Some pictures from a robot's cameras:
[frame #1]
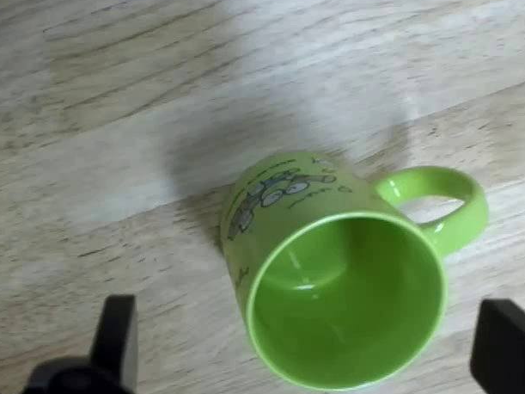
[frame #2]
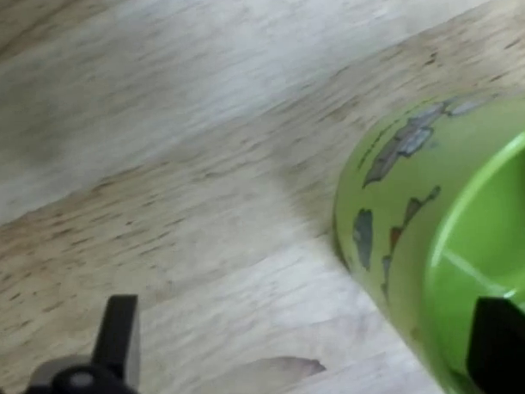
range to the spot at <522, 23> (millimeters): 227
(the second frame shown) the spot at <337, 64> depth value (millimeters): 224
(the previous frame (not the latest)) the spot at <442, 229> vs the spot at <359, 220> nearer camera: spot at <442, 229>
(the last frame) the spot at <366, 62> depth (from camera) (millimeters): 225
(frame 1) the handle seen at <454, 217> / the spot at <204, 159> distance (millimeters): 126
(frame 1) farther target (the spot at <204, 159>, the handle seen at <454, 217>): spot at <204, 159>
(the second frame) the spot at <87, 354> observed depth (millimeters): 233
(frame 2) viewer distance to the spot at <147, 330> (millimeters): 234
